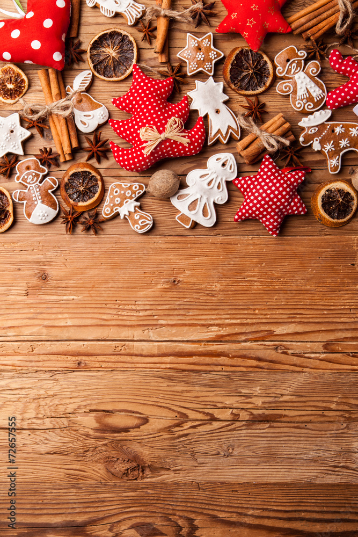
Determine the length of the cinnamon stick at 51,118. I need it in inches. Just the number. 3.6
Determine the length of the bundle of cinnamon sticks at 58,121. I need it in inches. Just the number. 3.5
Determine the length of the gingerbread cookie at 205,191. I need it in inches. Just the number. 3.2
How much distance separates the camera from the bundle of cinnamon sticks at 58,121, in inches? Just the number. 17.2
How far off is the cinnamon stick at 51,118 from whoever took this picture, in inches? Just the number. 17.3
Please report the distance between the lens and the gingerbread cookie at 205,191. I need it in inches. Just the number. 17.0
